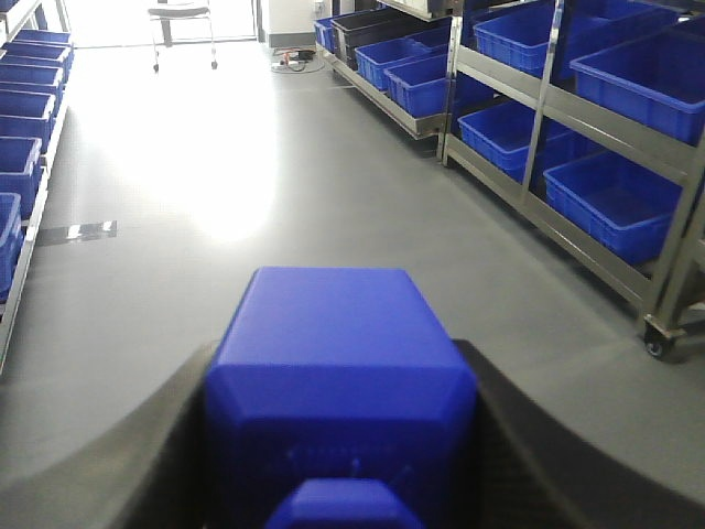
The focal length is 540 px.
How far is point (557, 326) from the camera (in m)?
1.647
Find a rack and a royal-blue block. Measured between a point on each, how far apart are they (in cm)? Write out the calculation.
Rack: at (613, 135), depth ≈ 159.2 cm
Royal-blue block: at (336, 375), depth ≈ 8.8 cm
Offset in the image plane ≈ 86.1 cm
Depth offset = 159.2 − 8.8 = 150.4 cm
Straight-line distance = √(offset in the image plane² + depth offset²) = √(86.1² + 150.4²) = 173.3 cm
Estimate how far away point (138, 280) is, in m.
1.886
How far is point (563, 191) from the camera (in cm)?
183.8
